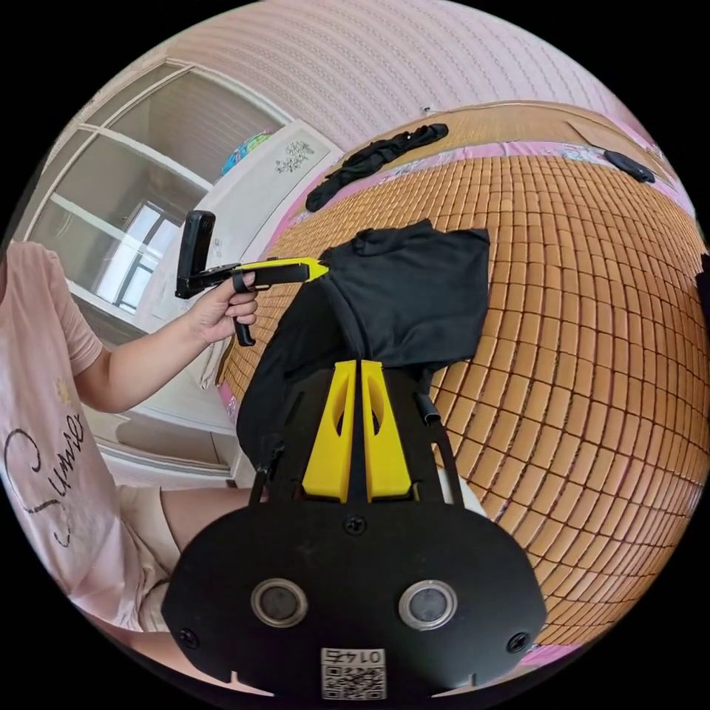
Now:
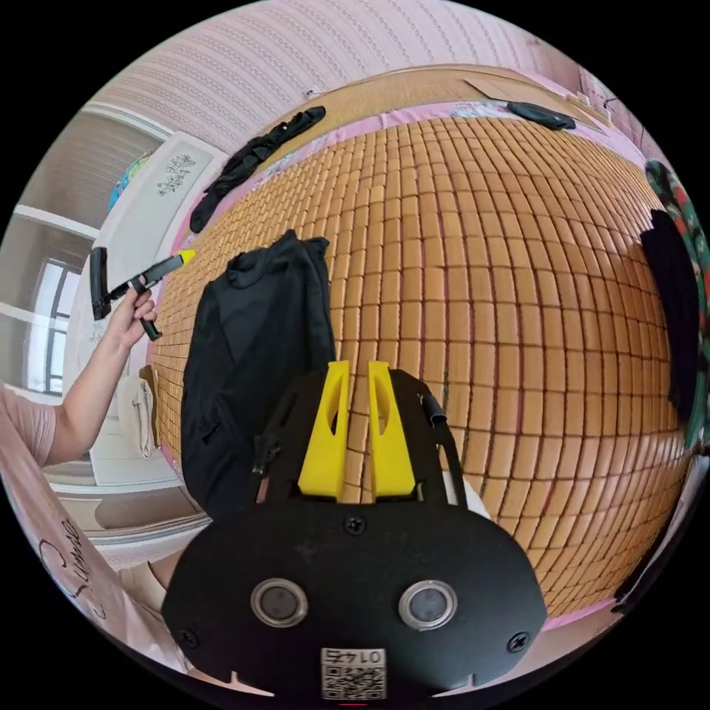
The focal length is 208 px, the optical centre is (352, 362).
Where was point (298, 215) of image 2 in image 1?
[432, 208]
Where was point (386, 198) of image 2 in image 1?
[514, 210]
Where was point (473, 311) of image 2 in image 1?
[581, 305]
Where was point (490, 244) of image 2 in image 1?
[594, 260]
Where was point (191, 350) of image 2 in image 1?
[297, 301]
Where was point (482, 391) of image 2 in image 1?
[586, 367]
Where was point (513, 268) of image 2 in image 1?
[609, 281]
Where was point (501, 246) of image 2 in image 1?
[601, 264]
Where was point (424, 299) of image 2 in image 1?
[545, 288]
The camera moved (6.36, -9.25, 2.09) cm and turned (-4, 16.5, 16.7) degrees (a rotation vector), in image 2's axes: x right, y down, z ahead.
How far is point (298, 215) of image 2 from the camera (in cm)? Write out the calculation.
Match in image 1: (432, 208)
Lens distortion: too large to triangulate
Estimated depth ≈ 31.0 cm
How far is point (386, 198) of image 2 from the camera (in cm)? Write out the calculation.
Match in image 1: (514, 210)
Lens distortion: too large to triangulate
Estimated depth ≈ 23.4 cm
